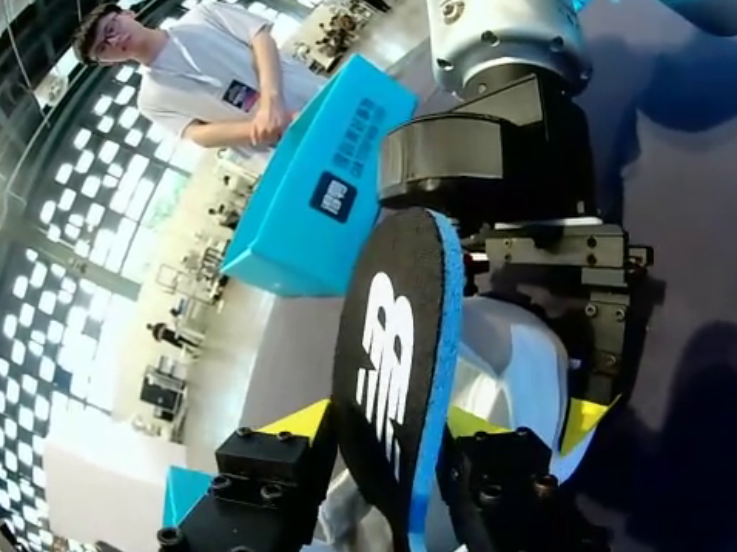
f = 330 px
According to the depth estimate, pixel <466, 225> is 0.132 metres from the camera.
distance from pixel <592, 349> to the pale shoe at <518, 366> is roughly 0.041 metres
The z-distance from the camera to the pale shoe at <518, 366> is 0.110 metres.
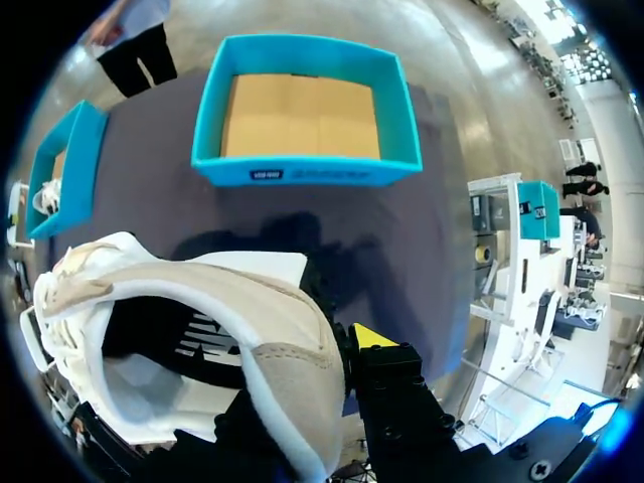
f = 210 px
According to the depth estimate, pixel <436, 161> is 0.511 metres from the camera.
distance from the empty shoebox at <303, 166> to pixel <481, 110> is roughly 2.780 metres
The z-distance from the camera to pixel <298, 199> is 0.414 metres.
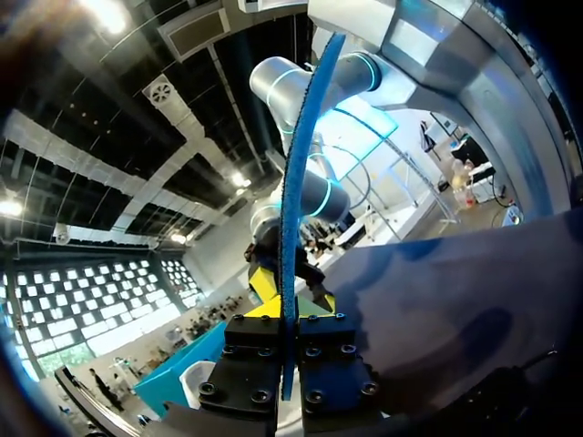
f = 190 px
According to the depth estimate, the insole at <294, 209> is 0.072 metres from the camera.
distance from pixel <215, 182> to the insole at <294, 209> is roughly 7.269 metres
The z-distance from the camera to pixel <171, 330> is 5.343 metres.
